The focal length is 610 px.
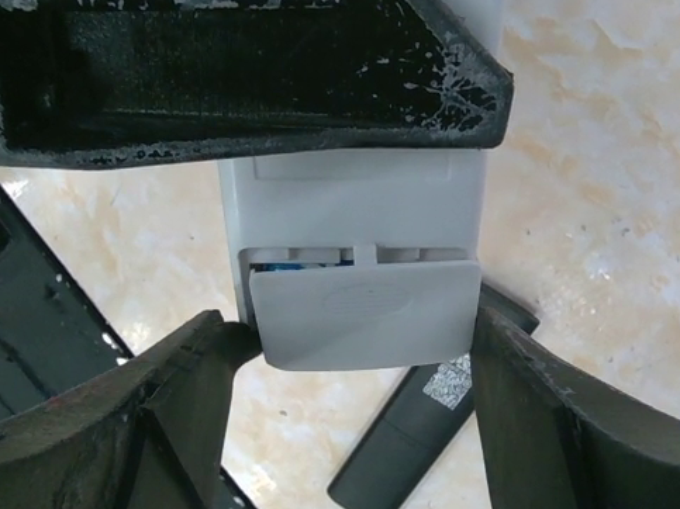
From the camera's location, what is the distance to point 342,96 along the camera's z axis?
0.097m

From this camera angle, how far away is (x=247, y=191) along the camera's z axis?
0.118 meters

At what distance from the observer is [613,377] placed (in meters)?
0.306

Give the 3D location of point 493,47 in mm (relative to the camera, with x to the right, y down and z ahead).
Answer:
(26, -36, 102)

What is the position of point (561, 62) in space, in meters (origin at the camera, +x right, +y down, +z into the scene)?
(0.102, -0.089, 0.273)

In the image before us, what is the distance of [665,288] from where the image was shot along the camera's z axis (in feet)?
0.949

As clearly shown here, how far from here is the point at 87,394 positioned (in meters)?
0.093

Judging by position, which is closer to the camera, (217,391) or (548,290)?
(217,391)

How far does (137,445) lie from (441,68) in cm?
7.2

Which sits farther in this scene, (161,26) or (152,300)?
(152,300)

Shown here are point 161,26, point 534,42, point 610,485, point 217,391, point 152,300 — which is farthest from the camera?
point 152,300

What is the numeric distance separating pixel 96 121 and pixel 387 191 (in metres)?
0.053

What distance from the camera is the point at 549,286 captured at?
30.2cm

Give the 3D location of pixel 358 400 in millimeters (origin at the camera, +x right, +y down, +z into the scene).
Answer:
(11, 81, 342)

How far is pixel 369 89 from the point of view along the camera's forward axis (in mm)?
97

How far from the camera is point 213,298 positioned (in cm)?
34.6

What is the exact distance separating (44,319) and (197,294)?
4.00 inches

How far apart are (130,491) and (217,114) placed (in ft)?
0.185

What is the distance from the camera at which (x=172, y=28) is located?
0.290ft

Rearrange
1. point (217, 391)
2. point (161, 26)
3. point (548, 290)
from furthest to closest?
point (548, 290)
point (217, 391)
point (161, 26)

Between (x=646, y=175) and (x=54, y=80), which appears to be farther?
(x=646, y=175)

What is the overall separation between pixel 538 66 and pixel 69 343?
0.306 m

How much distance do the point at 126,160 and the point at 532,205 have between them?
0.238 m
